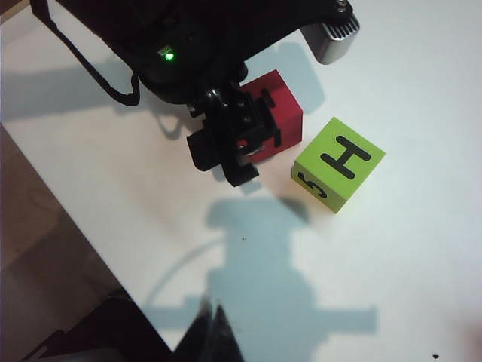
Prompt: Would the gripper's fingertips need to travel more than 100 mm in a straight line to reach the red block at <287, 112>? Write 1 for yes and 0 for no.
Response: 1

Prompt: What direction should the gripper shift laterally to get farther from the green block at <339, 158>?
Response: Left

